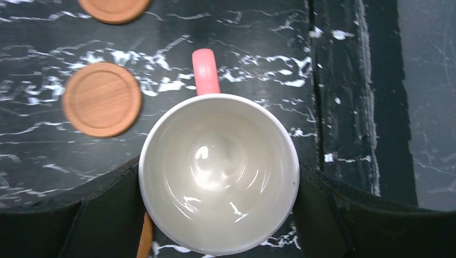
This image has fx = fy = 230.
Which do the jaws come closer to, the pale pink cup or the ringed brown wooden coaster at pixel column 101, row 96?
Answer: the pale pink cup
